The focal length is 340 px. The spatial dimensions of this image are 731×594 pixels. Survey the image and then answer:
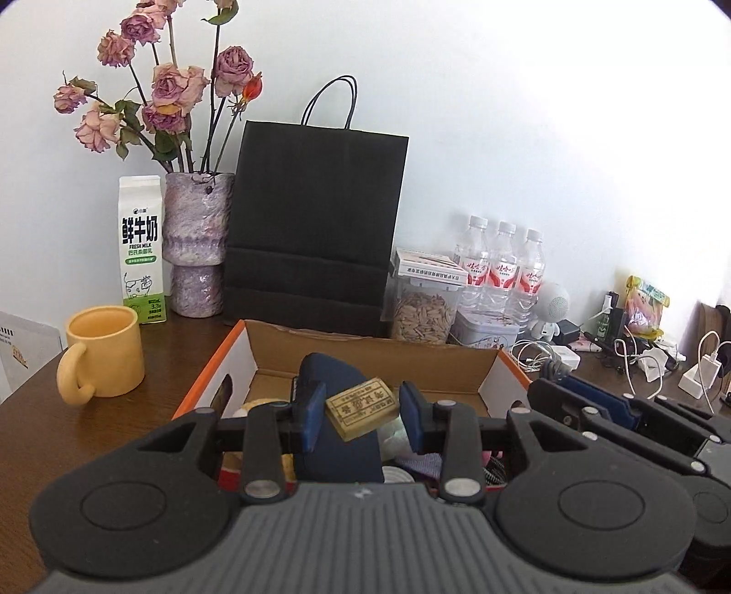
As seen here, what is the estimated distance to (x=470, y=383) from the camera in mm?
432

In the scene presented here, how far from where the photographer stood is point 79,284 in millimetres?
603

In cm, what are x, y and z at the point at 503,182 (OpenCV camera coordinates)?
(27.0, -23.6, 59.1)

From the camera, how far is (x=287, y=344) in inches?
15.74

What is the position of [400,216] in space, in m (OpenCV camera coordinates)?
(0.068, -0.162, 0.607)

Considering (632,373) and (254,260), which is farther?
(632,373)

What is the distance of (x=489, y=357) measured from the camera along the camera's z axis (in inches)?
16.50

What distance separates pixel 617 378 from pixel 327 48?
2.764 feet

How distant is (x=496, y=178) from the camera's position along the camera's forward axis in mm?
589

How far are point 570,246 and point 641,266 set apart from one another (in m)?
0.272

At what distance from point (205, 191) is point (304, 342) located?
282mm

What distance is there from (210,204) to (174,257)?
102 millimetres

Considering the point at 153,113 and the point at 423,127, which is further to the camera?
the point at 423,127

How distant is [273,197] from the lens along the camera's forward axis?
48.3 centimetres

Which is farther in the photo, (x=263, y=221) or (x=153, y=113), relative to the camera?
(x=263, y=221)

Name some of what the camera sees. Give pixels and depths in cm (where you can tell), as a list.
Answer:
- white milk carton [140,249]: 43.5 cm
- yellow ceramic mug [103,350]: 28.0 cm
- dark navy soft pouch [336,439]
- black paper bag [315,229]: 49.8 cm
- red-and-orange cardboard box [208,375]: 27.1 cm
- printed label [362,408]: 13.9 cm

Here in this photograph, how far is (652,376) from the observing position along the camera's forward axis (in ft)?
1.745

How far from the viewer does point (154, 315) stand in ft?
1.581
